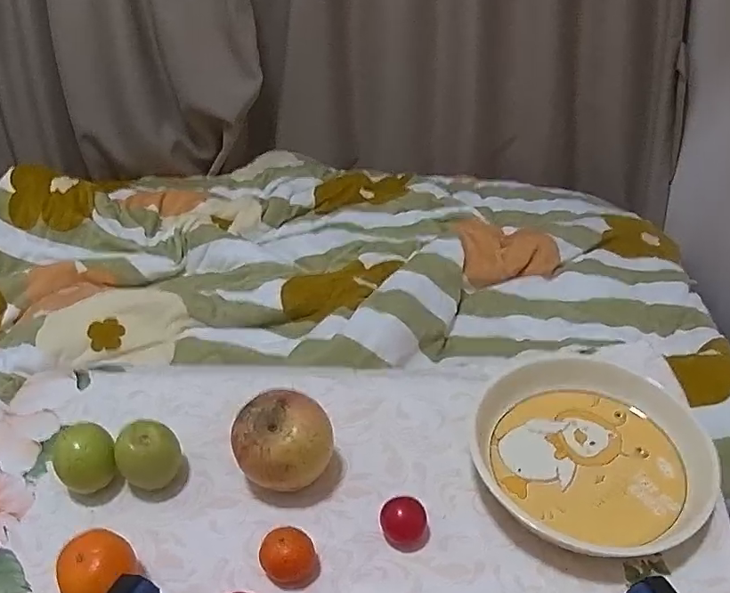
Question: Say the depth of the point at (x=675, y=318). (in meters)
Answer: 0.855 meters.

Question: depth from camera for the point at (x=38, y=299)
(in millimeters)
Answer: 933 millimeters.

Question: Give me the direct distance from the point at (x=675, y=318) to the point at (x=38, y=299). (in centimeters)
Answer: 117.6 centimeters.

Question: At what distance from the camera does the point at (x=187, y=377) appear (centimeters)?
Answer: 49.3 centimeters.

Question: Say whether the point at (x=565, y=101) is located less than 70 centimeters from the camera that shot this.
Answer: No.

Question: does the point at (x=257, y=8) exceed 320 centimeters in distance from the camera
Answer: No.

